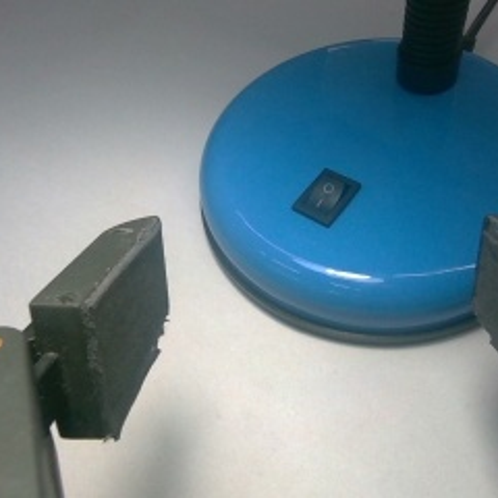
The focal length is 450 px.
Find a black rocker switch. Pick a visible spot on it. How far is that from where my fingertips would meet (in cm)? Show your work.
Where the fingertips would meet: at (323, 275), depth: about 11.2 cm
Black rocker switch: at (326, 198), depth: about 15.7 cm
Ahead = object depth - fingertip depth = 15.7 - 11.2 = 4.5 cm
Right of the fingertips: about 0.5 cm
Down from the fingertips: about -2.4 cm
Distance = sqrt(ahead^2 + right^2 + down^2) = sqrt(4.5^2 + 0.5^2 + (-2.4)^2) = 5.1 cm
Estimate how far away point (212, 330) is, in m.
0.161
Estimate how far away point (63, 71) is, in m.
0.258
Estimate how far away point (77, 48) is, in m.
0.270
